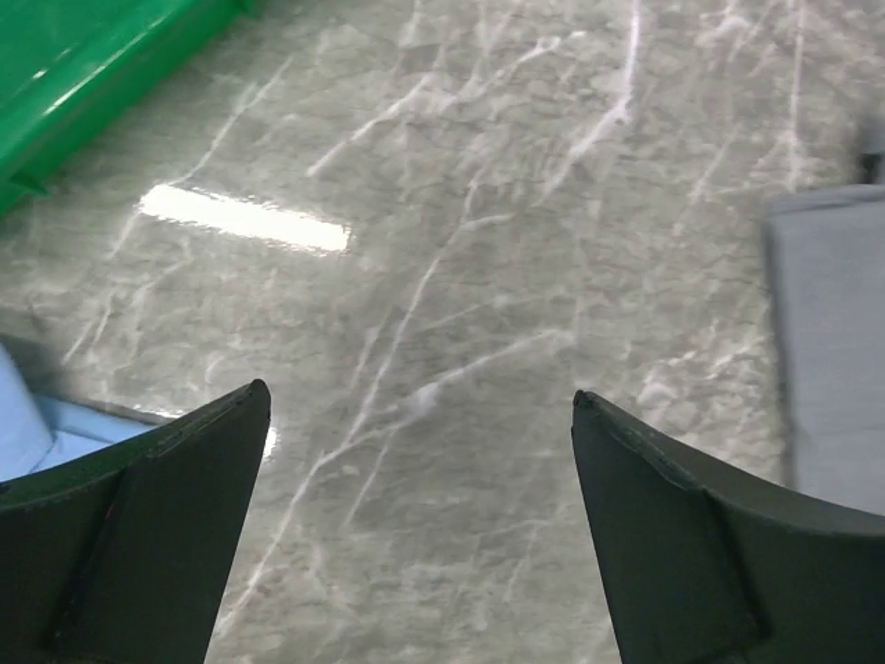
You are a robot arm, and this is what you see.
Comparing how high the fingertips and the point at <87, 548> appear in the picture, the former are higher.
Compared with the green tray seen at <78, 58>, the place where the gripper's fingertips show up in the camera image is lower.
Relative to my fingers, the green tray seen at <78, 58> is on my left.
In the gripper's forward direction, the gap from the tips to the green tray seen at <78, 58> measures 0.116 metres.
